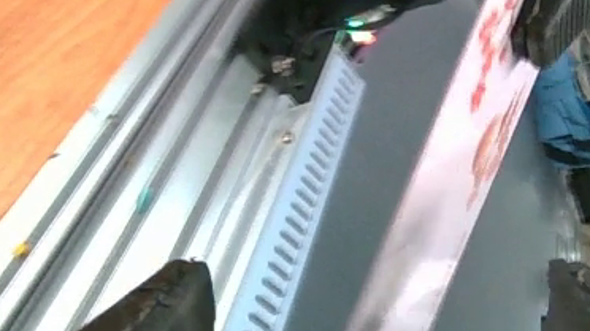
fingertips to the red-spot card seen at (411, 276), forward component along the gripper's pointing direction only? 0.011m
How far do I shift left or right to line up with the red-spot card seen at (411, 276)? 0.006m right
